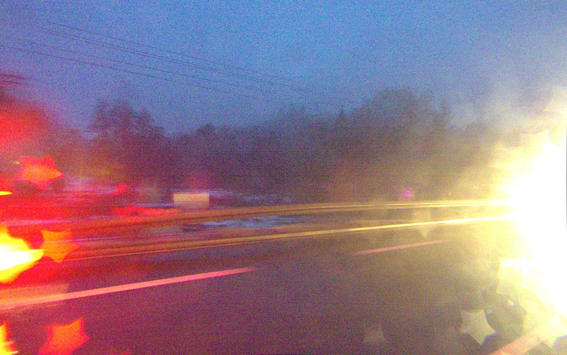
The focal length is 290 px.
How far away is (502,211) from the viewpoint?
15.0m

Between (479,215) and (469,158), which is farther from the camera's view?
(469,158)

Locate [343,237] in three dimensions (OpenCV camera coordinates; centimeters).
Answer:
(187, 181, 943)

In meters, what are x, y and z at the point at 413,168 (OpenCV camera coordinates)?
(13.72, -1.10, 31.16)

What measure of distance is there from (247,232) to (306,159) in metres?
50.2

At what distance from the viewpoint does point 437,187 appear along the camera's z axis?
34134 mm

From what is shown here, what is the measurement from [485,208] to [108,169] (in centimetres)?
7777

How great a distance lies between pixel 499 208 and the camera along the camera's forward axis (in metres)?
15.5

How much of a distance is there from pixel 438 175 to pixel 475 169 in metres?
6.85

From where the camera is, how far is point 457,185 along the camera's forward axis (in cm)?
3477

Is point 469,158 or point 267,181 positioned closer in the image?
point 469,158

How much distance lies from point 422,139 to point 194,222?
66.7 m

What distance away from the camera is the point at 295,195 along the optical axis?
58.5 m

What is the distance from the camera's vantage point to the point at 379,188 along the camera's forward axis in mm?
34535

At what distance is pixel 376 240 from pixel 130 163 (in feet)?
250

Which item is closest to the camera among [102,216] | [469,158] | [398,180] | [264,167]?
[102,216]

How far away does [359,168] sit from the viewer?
1173 inches

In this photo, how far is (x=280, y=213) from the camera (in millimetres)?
8836

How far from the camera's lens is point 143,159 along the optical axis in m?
75.7

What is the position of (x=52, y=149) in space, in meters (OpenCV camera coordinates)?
(-49.36, -6.14, 61.47)

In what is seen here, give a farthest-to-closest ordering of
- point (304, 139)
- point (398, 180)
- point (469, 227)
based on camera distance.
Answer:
point (304, 139) > point (398, 180) > point (469, 227)

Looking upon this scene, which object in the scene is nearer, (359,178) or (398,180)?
(359,178)

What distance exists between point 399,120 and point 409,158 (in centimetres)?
3489
